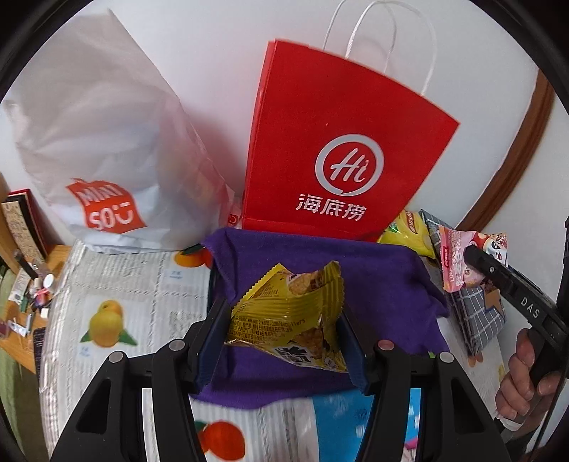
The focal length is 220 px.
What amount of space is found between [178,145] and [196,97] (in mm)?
128

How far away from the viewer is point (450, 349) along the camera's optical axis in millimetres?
270

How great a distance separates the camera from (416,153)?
208mm

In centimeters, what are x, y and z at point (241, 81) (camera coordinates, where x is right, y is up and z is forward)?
(-5.4, 22.8, 23.3)

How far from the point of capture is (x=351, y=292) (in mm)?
306

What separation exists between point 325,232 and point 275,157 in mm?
138

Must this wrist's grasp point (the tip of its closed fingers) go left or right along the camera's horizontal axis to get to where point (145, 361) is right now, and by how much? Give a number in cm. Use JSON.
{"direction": "left", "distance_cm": 5.2}

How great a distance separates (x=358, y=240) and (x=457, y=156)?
34.9 cm

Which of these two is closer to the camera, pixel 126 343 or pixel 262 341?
pixel 262 341

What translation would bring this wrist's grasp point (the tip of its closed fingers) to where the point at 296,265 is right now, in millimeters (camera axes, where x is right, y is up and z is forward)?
(23, 8, 182)

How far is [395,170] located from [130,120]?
11.16 inches

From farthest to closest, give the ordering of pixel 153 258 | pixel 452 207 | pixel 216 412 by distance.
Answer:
1. pixel 452 207
2. pixel 153 258
3. pixel 216 412

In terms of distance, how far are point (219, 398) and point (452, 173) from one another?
0.612m

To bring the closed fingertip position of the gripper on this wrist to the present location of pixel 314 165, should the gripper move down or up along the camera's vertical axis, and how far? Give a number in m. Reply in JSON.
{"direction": "up", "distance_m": 0.125}

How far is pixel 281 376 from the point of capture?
212 millimetres

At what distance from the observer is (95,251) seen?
24.2 centimetres

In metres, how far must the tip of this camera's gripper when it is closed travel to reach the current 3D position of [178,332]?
0.160

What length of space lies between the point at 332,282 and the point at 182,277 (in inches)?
9.05

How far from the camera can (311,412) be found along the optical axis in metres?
0.154

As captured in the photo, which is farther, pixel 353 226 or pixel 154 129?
pixel 353 226

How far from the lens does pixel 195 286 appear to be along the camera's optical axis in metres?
0.260

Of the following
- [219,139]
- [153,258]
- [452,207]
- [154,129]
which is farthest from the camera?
[452,207]

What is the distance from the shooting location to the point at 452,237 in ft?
0.599

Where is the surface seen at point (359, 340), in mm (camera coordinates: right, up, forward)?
(29, -35, 72)

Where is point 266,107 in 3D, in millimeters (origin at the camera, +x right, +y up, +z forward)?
(-13, 128, 171)

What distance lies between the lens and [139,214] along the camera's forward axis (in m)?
0.195
